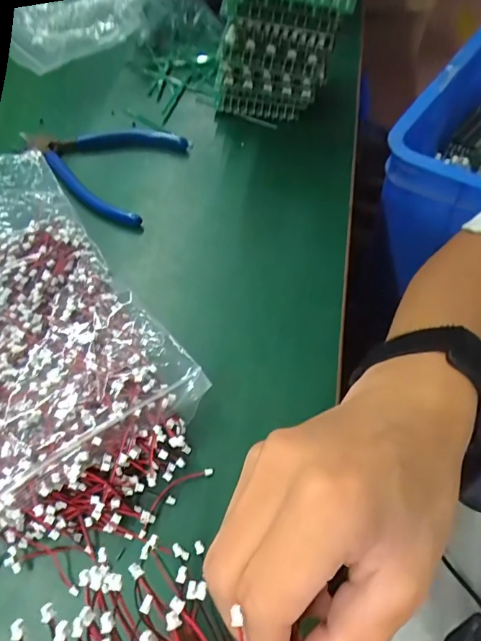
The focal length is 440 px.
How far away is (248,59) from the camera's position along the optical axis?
384 millimetres

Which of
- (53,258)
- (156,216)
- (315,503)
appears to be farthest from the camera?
(156,216)

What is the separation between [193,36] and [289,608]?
532 millimetres

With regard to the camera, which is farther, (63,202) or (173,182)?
(173,182)

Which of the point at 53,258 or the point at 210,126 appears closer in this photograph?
the point at 53,258

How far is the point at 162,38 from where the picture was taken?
0.489 m

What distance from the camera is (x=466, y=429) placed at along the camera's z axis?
181mm

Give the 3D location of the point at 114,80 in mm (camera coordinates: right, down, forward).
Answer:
(-131, -249, 459)

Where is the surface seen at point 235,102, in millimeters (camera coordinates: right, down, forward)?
(-5, -209, 423)

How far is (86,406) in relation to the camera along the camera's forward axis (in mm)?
244

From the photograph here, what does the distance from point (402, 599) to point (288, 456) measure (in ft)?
0.197

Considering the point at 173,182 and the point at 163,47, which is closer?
the point at 173,182

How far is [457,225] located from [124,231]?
0.392 metres

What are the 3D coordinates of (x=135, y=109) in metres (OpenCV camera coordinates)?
(-0.102, -0.206, 0.431)

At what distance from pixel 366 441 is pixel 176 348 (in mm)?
146

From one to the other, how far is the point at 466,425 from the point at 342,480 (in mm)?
78

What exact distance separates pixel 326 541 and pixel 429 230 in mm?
515

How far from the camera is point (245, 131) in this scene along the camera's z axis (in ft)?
1.406

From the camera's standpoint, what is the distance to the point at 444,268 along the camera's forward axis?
0.361 metres

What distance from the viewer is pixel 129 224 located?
35.6cm

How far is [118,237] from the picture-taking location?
356 mm

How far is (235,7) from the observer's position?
0.344 metres

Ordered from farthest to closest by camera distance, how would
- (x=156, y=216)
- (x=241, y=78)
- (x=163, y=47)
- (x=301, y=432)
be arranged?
(x=163, y=47)
(x=241, y=78)
(x=156, y=216)
(x=301, y=432)
